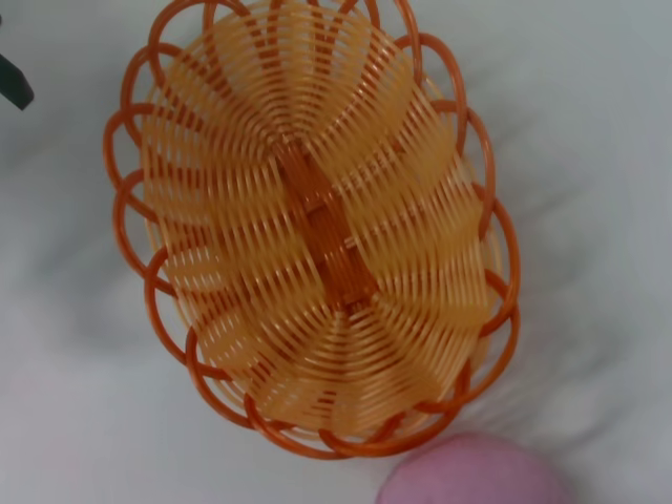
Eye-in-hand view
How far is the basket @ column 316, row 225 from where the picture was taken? 22.5 cm
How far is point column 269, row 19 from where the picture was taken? 23.0 cm
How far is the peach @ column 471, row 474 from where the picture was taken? 17.4 cm
